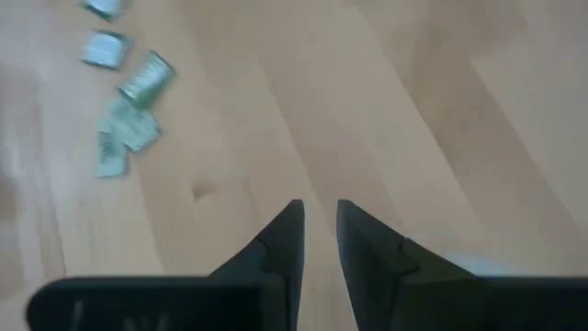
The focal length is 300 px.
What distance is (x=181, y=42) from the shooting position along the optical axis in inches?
11.05

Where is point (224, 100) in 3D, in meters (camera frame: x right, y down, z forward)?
(-0.059, -0.056, 0.256)

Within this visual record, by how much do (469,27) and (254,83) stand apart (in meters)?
0.169

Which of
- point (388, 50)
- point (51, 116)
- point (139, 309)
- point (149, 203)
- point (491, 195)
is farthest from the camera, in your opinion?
point (51, 116)

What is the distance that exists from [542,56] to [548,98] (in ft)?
0.100

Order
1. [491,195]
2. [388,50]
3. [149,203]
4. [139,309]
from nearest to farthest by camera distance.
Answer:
[139,309] < [491,195] < [388,50] < [149,203]

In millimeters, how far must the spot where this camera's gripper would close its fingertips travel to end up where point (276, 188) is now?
122

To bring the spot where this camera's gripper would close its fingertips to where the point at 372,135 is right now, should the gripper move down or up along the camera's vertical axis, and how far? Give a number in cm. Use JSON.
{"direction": "up", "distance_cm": 4.0}

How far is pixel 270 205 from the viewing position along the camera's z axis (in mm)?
228

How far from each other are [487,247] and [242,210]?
0.557ft

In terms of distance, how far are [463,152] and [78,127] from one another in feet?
1.116

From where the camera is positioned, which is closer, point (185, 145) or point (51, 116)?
point (185, 145)

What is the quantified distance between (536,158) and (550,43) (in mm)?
81

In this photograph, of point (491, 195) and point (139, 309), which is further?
point (491, 195)

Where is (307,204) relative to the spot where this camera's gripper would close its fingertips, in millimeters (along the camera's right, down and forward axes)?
(0, 10, 112)

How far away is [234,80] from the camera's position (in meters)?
0.258

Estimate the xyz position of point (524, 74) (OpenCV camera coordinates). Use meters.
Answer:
(0.157, -0.061, 0.200)

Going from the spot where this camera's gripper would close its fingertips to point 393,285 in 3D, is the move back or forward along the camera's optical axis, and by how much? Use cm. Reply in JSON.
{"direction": "back", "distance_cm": 5.1}

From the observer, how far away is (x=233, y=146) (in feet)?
0.806

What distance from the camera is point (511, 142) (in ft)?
0.639

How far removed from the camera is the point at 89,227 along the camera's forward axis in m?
0.264

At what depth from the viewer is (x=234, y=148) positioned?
245 millimetres

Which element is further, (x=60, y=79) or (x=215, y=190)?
(x=60, y=79)

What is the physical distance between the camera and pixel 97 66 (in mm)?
300

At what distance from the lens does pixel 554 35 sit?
0.200m

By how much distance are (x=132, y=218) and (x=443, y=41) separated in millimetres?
286

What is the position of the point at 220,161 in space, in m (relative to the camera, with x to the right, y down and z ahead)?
(-0.059, -0.003, 0.246)
